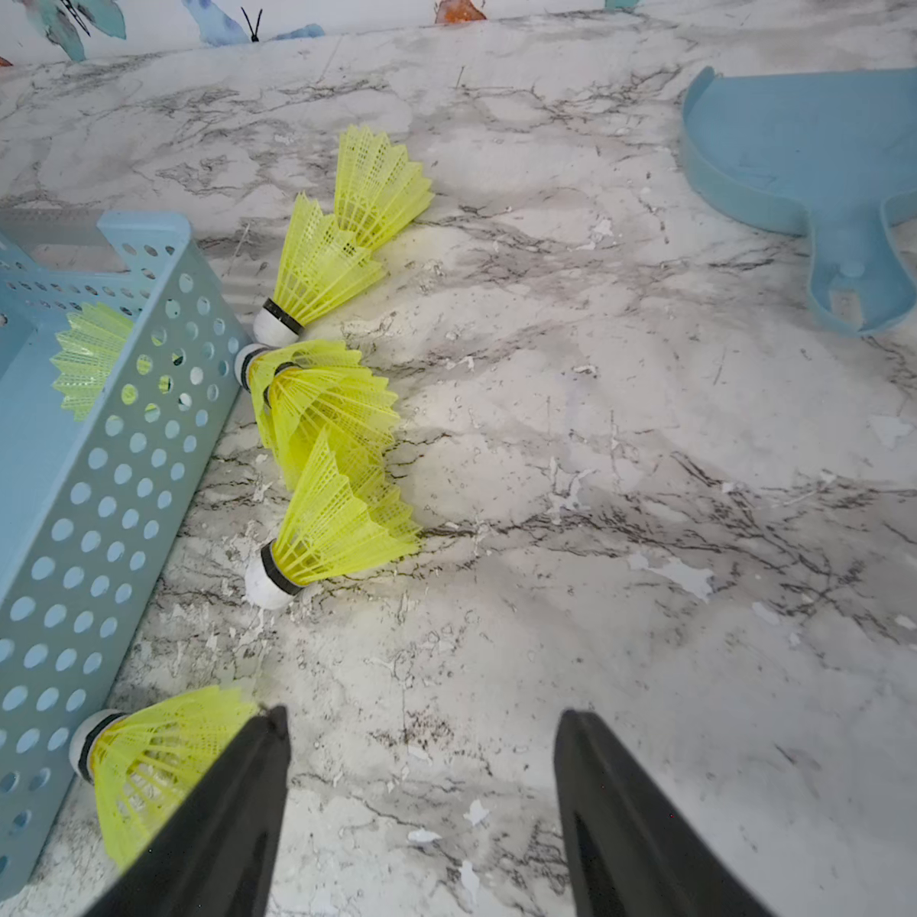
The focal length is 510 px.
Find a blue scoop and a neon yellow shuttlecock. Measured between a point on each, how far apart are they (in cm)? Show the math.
Blue scoop: at (824, 157), depth ~ 27.9 cm
Neon yellow shuttlecock: at (329, 269), depth ~ 28.4 cm
Gap in the image plane ~ 27.5 cm
Depth gap = 28.4 - 27.9 = 0.5 cm
Total distance = sqrt(gap in the image plane**2 + depth gap**2) = sqrt(27.5**2 + 0.5**2) = 27.5 cm
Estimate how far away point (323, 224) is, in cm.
27.3
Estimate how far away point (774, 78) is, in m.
0.314
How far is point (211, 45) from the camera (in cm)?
49.3
